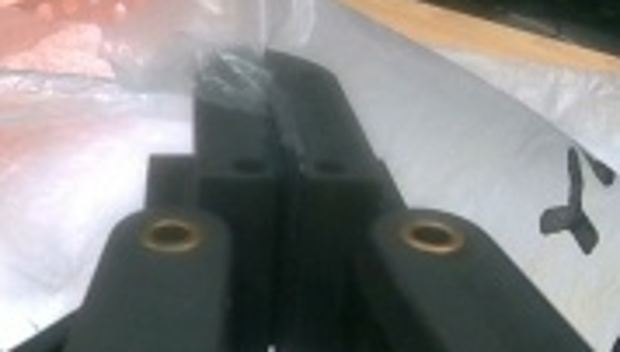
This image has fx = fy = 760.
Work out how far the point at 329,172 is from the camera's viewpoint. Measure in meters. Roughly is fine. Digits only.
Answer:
0.08
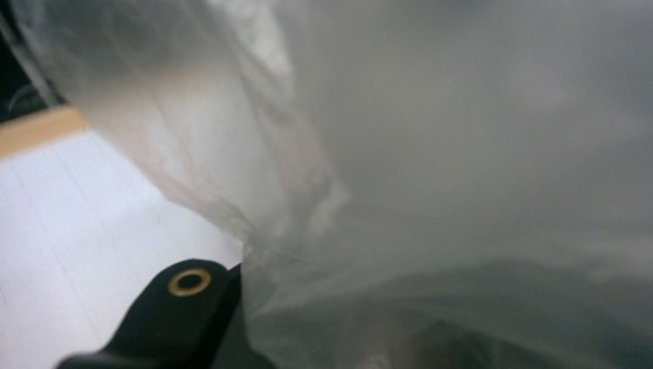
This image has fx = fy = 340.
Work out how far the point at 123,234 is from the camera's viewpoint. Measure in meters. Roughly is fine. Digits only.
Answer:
0.22
